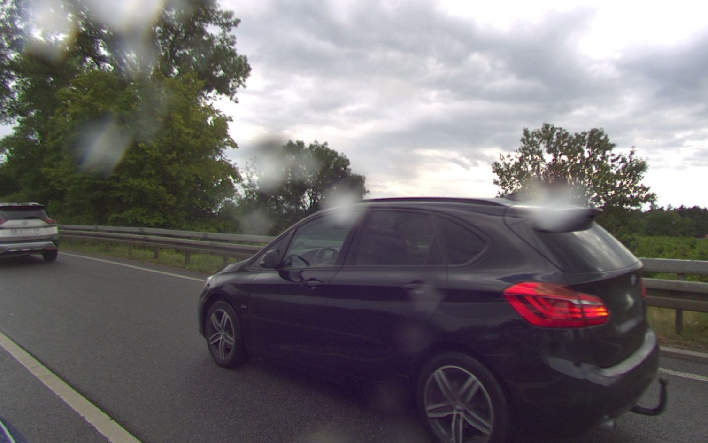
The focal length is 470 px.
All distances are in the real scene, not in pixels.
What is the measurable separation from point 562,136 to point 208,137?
2018cm

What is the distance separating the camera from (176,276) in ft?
35.8

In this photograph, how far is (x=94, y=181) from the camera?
23436 mm

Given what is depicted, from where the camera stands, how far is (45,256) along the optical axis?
41.0 feet

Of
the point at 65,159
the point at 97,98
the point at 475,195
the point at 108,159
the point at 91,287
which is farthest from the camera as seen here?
the point at 65,159

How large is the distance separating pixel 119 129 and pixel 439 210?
23748 millimetres

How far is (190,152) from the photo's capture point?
2388 cm

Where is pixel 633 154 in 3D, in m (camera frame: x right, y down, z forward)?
(16.29, -3.78, 26.27)

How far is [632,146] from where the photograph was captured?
2633 centimetres

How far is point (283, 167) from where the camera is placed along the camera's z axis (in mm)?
41398

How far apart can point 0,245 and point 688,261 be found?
46.1 feet

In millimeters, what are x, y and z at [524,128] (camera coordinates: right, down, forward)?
(10469, -5532, 28042)

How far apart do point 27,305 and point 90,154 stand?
17741 mm

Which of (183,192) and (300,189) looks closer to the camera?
(183,192)

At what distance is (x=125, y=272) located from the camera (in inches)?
464

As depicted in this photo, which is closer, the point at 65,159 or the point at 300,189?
the point at 65,159

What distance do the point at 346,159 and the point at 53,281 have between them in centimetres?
3386

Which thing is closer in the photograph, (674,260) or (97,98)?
(674,260)

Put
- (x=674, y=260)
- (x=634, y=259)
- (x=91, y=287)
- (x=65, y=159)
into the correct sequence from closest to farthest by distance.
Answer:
(x=674, y=260) → (x=634, y=259) → (x=91, y=287) → (x=65, y=159)

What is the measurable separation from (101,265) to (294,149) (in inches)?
1128

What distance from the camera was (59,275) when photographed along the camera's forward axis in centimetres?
1154

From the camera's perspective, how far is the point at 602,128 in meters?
25.7

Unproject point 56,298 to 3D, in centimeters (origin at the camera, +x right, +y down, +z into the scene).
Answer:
(-520, 130, 860)
